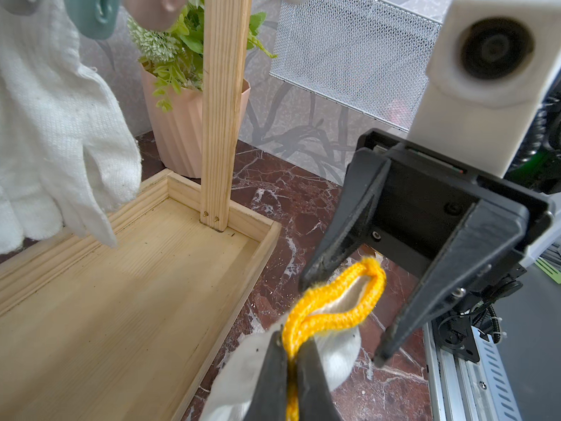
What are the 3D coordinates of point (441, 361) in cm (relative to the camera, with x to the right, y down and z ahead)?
(25.0, 21.9, 35.2)

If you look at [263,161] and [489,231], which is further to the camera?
[263,161]

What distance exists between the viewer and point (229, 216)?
1.399 ft

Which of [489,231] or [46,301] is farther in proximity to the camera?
[46,301]

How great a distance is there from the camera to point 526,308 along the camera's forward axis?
0.477 meters

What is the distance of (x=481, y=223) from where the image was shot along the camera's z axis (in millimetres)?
99

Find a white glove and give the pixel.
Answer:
(336,349)

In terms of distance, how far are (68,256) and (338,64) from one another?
0.630 metres

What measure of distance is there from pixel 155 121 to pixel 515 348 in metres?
0.764

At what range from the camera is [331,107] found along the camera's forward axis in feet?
2.105

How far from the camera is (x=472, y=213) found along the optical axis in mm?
102

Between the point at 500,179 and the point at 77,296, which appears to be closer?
the point at 500,179

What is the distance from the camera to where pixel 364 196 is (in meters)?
0.121

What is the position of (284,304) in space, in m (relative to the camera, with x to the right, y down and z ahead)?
(0.007, 0.135, 0.363)

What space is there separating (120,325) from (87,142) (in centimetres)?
21.1

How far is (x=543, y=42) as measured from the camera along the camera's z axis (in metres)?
0.067

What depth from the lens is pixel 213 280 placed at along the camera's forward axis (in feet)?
1.177

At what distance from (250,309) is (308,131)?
1.697ft
